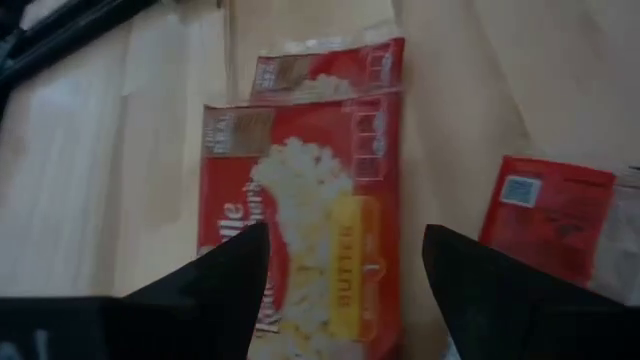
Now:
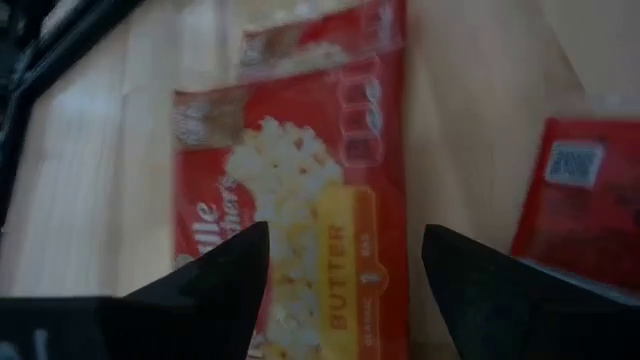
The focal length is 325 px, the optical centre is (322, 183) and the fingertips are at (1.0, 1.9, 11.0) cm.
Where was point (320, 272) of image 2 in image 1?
[331, 262]
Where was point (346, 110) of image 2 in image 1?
[357, 136]
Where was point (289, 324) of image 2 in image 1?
[302, 304]
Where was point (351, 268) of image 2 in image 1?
[357, 259]
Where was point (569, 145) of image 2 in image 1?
[517, 177]
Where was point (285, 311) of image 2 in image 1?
[300, 293]
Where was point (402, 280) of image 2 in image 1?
[395, 270]
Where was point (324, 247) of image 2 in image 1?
[335, 242]
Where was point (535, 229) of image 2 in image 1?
[493, 236]
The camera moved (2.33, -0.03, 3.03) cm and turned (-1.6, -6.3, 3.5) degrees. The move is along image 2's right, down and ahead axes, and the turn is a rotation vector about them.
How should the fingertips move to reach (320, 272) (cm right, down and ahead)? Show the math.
Match in image 1: (331, 262)
Lens distortion: small
Corrected for the turn = (331, 262) rotated by (1.6, 6.3, -3.5) degrees = (371, 251)
Disparity in x = 371 - 320 = 51 px
Pixels from centre = 371 - 322 = 49 px
Depth = (focal length × move right - pixels from centre × move ahead) / disparity = (325 × 2.33 - 49 × 3.03) / 51 = (757.25 - 148.47) / 51 = 608.78 / 51 = 11.9 cm
Right of the camera = (x - centre x) × depth / focal length = (320 - 322) × 11.9 / 325 = -0.1 cm
Down from the camera = (y - centre y) × depth / focal length = (272 - 183) × 11.9 / 325 = 3.3 cm
From the fingertips = (right, down, depth) - fingertips = (-0.1, 3.3, 11.9) - (1.0, 1.9, 11.0) = (-1.1, 1.4, 0.9) cm
Would closing now pinch that exact spot? maybe
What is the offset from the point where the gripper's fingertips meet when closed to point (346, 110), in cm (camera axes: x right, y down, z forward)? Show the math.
Match in image 1: (357, 136)
Lens distortion: small
Corrected for the turn = (357, 136) rotated by (1.6, 6.3, -3.5) degrees = (391, 123)
Disparity in x = 391 - 346 = 45 px
Pixels from centre = 391 - 322 = 69 px
Depth = (focal length × move right - pixels from centre × move ahead) / disparity = (325 × 2.33 - 69 × 3.03) / 45 = (757.25 - 209.07) / 45 = 548.18 / 45 = 12.2 cm
Right of the camera = (x - centre x) × depth / focal length = (346 - 322) × 12.2 / 325 = 0.9 cm
Down from the camera = (y - centre y) × depth / focal length = (110 - 183) × 12.2 / 325 = -2.7 cm
From the fingertips = (right, down, depth) - fingertips = (0.9, -2.7, 12.2) - (1.0, 1.9, 11.0) = (-0.1, -4.6, 1.2) cm
Would closing now pinch that exact spot? no
